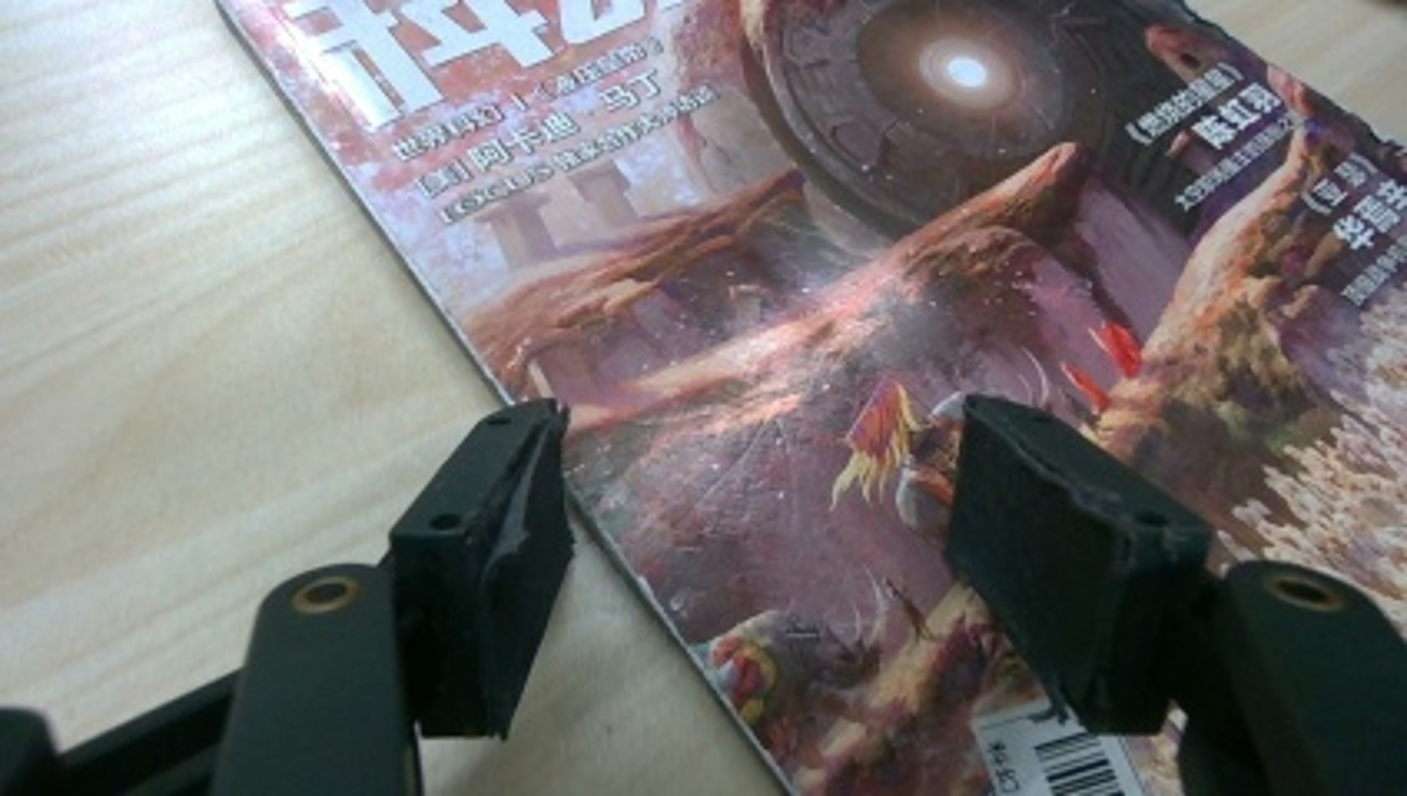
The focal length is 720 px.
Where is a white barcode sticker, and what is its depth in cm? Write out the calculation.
Pixel: (1046, 761)
Endpoints: (980, 747), (1123, 747)
Span in the image = 1123 − 980 = 143 px
Actual span ≈ 1.9 cm
Distance = focal length × actual span ÷ span in the image = 720 × 1.9 ÷ 143 = 9.6 cm
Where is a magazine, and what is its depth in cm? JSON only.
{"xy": [768, 223], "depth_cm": 13.7}
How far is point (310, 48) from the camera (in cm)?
14.7
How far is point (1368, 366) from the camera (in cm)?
13.6
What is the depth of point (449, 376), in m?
0.12
